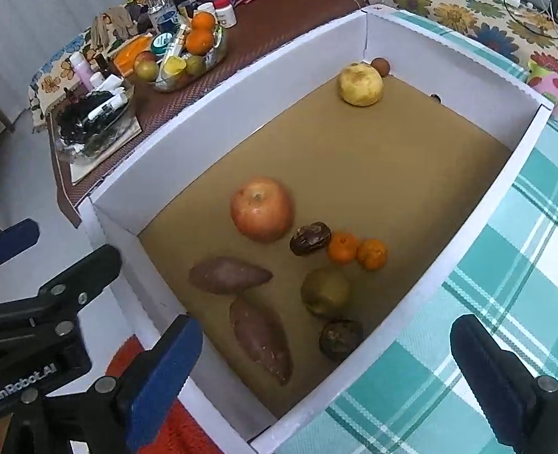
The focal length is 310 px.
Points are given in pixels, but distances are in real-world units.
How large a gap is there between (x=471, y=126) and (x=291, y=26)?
1.860 feet

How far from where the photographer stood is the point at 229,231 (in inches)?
14.50

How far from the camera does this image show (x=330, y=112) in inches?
16.55

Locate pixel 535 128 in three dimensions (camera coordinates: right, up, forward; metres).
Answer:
(0.274, 0.110, 0.242)

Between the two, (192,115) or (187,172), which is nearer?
(192,115)

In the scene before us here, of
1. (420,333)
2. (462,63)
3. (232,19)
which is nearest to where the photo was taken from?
(420,333)

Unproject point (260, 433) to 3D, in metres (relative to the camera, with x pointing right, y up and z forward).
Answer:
(-0.019, -0.153, 0.197)

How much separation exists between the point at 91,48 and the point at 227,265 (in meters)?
1.11

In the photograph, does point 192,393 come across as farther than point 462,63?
No

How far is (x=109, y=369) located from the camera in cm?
28.8

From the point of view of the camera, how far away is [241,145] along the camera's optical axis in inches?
16.65

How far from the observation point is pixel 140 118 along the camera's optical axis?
642mm

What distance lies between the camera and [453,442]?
0.723 feet

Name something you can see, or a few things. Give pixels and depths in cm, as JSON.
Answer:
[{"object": "red apple", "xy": [262, 209], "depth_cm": 31.2}, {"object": "white box", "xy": [472, 231], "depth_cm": 21.4}, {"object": "green-brown pear", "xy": [325, 290], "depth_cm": 27.5}, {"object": "dark round fruit", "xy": [340, 338], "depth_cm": 26.8}, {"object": "yellow fruit", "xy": [360, 84], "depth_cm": 37.5}]

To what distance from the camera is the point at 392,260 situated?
0.31 meters

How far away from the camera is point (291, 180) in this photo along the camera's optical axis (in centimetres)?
38.2

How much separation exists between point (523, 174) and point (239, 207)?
0.37 m

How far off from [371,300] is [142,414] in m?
0.27
